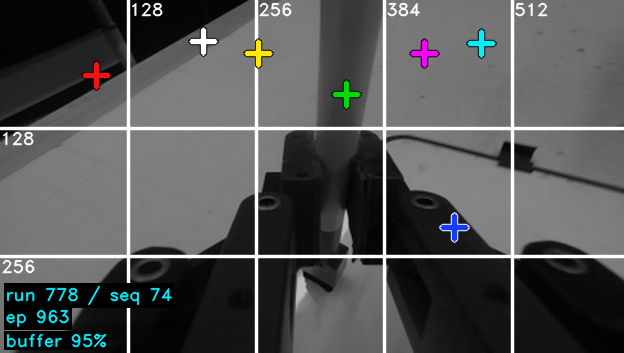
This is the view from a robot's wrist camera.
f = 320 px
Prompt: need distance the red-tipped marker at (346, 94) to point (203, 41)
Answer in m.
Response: Roughly 0.35 m.

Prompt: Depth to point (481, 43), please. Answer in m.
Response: It's about 0.28 m away.

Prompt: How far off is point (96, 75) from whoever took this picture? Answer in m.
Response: 1.39 m.

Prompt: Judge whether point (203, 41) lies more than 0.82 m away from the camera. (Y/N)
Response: N

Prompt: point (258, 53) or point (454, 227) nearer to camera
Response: Going with point (454, 227).

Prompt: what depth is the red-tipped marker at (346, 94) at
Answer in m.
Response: It's 0.07 m away.

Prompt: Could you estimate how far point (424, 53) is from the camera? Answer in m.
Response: 0.28 m, roughly.

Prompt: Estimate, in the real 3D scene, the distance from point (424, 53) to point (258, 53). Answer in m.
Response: It comes to 0.15 m.

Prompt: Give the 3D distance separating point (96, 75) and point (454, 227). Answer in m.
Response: The distance is about 1.71 m.

